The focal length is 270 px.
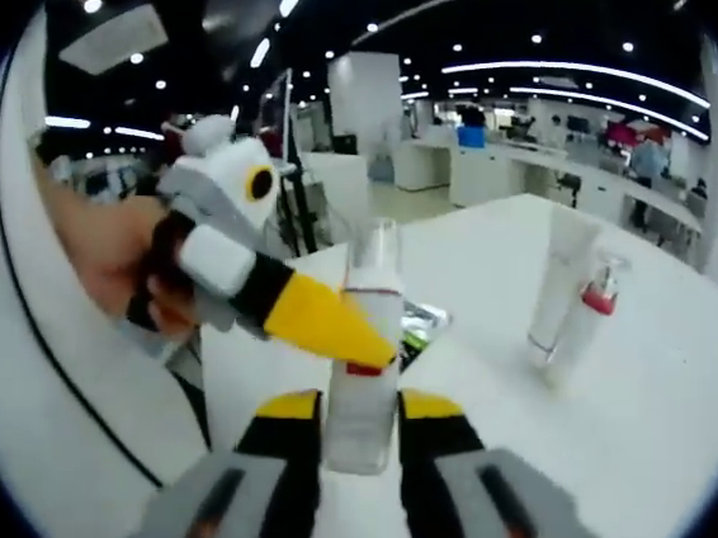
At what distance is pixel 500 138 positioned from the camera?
10.949 ft

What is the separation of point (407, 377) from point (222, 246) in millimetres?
253

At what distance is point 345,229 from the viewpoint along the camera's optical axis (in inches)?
85.27

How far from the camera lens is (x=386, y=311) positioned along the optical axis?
115 millimetres

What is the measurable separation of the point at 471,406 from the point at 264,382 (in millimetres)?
241

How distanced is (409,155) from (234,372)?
357.7cm

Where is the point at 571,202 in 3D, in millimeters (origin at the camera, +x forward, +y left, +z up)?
(2282, -2456, 786)

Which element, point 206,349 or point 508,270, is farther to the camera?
point 508,270

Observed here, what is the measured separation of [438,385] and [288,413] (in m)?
0.229

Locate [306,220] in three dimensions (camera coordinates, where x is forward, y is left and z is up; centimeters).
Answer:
(85.7, 17.3, 16.2)

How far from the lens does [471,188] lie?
2.551 meters

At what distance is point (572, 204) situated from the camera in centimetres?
226.7

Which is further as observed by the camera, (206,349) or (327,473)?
(206,349)

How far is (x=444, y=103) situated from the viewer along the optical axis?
4.606 metres

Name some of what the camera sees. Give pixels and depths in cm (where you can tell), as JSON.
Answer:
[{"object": "white tube", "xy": [556, 287], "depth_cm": 21.0}, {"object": "white bench", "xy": [662, 391]}, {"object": "red-capped bottle", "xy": [590, 305]}]

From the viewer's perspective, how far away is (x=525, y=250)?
1.726 feet

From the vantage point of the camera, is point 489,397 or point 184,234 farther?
point 489,397

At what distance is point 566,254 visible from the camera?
0.195 m
